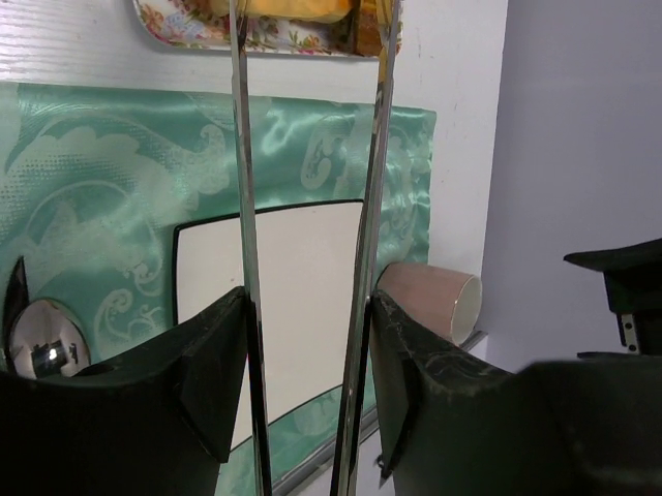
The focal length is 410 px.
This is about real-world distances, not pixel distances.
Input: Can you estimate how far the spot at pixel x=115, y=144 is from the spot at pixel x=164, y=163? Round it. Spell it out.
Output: four centimetres
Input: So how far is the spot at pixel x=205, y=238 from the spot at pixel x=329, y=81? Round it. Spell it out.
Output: twenty centimetres
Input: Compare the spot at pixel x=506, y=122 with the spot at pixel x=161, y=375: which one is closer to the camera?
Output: the spot at pixel x=161, y=375
